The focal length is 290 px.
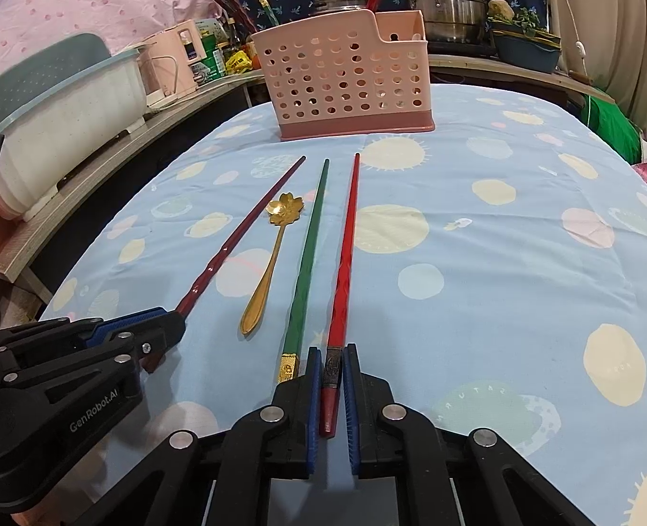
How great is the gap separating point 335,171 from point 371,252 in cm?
11.3

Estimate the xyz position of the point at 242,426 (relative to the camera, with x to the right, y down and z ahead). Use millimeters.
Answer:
(-22, 43, 68)

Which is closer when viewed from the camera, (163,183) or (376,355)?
(376,355)

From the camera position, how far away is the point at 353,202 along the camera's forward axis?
0.695 feet

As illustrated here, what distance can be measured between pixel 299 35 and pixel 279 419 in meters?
0.329

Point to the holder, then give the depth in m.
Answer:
(345, 83), 0.279 m

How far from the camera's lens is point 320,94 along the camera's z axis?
288mm

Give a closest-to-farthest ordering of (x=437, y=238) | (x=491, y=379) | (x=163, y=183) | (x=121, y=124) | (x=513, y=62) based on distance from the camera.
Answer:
(x=491, y=379), (x=437, y=238), (x=163, y=183), (x=121, y=124), (x=513, y=62)

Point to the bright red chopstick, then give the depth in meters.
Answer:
(347, 249), 0.176 meters

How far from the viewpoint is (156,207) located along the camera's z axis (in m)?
0.300

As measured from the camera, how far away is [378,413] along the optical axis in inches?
2.95

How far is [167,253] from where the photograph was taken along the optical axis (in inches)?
8.81

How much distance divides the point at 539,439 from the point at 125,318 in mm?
209

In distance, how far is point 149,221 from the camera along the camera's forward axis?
0.918 feet

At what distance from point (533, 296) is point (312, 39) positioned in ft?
0.992

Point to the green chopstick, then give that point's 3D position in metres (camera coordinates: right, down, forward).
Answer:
(310, 249), at (-0.008, -0.008, 0.184)

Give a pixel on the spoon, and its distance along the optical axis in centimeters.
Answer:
(269, 269), 18.1 centimeters

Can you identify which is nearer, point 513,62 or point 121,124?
point 121,124

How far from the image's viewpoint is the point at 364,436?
0.225ft

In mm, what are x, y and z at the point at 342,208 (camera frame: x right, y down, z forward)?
(14, -40, 211)

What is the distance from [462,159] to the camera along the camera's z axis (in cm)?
23.2
